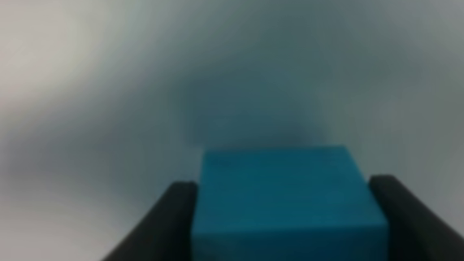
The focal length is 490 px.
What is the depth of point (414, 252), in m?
0.102
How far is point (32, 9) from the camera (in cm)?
11.6
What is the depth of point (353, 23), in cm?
13.1
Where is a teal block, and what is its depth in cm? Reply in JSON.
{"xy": [297, 209], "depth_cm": 10.9}
